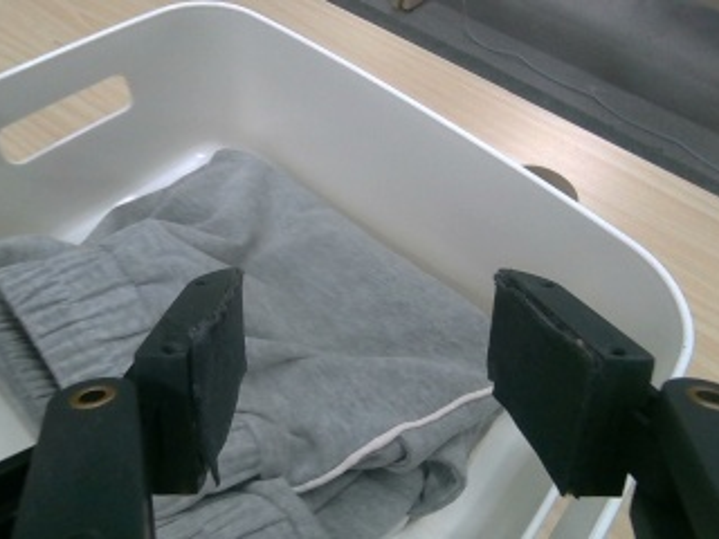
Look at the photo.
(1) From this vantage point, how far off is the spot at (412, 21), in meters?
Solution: 1.658 m
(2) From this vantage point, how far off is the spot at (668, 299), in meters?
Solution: 0.177 m
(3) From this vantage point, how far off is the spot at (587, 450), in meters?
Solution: 0.075 m
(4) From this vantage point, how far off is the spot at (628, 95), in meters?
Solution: 1.547 m
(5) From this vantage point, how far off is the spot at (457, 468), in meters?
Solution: 0.180 m
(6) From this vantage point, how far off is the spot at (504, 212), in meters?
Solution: 0.215 m
